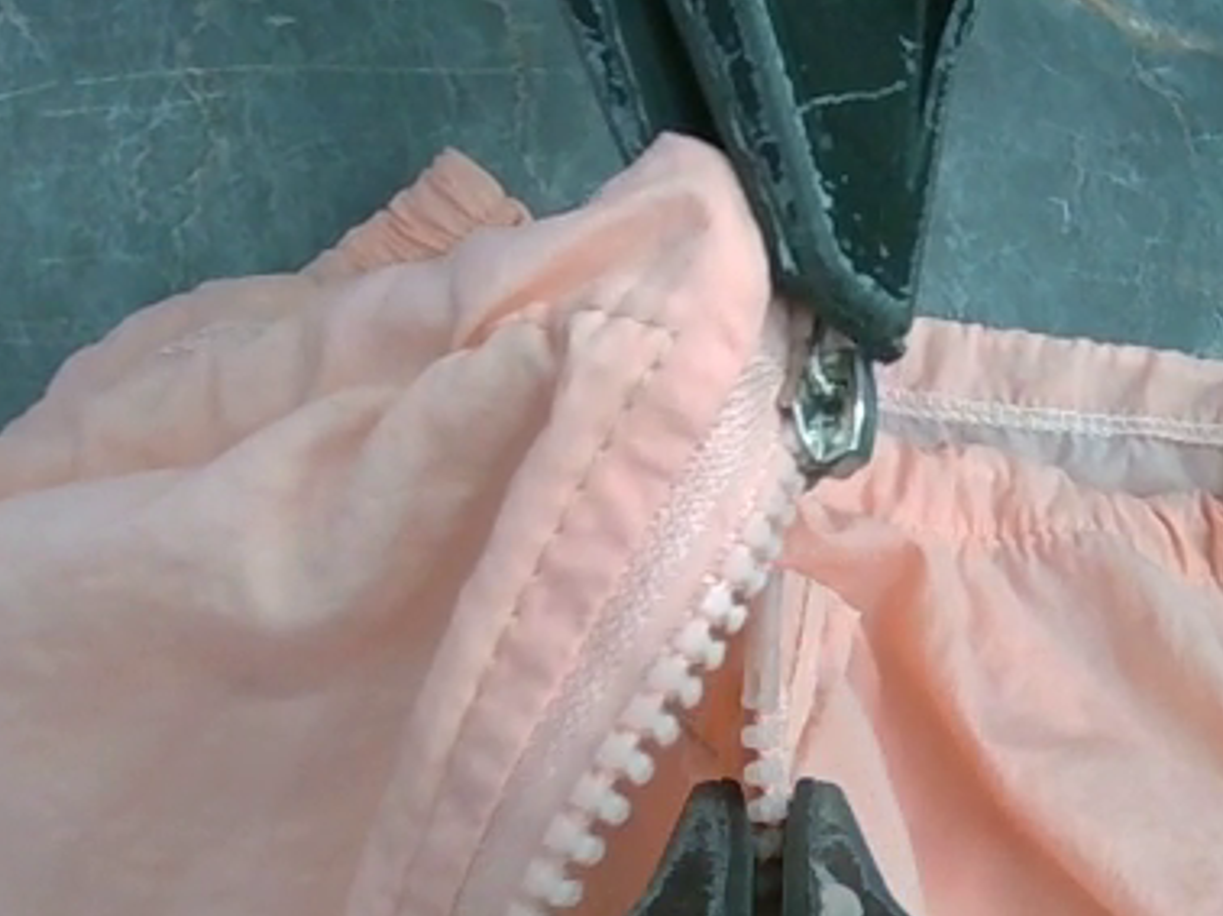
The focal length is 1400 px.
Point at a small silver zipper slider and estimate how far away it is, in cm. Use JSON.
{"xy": [833, 402], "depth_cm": 12.8}
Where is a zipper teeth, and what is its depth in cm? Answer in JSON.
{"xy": [651, 720], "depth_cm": 12.7}
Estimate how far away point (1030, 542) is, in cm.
25.7
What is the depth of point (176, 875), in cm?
17.7
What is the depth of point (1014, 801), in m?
0.224
